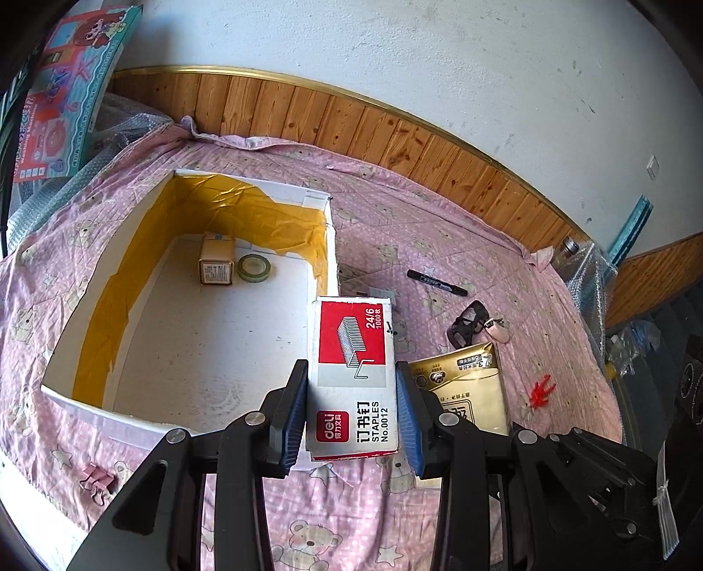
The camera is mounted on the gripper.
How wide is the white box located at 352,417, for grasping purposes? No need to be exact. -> 4 centimetres
